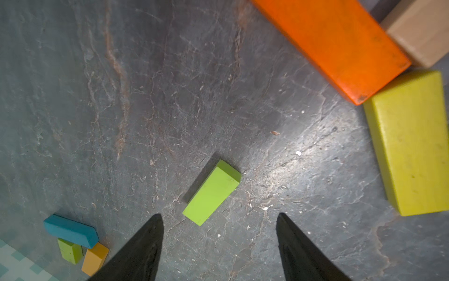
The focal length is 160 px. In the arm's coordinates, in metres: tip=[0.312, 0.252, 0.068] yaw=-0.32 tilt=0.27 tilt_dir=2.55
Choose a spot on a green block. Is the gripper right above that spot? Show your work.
Green block: pixel (222, 182)
Spot straight below the gripper: (236, 173)
Error right in the picture ≈ -0.013 m
Error up in the picture ≈ -0.009 m
Picture right, in the arm's axes = (cos(yaw), sin(yaw)) = (cos(-0.32), sin(-0.32)) = (0.949, -0.315)
Picture up, in the arm's axes = (-sin(yaw), cos(yaw)) = (0.315, 0.949)
Move = error right * picture right + error up * picture up = -0.013 * (0.949, -0.315) + (-0.009) * (0.315, 0.949) = (-0.015, -0.004) m
Target = tip + move = (0.312, 0.252) + (-0.015, -0.004) = (0.297, 0.248) m
Distance to move = sqrt((-0.015)^2 + (-0.004)^2) = 0.016 m
Lined up (within 0.02 m)? 0.016 < 0.02, so yes
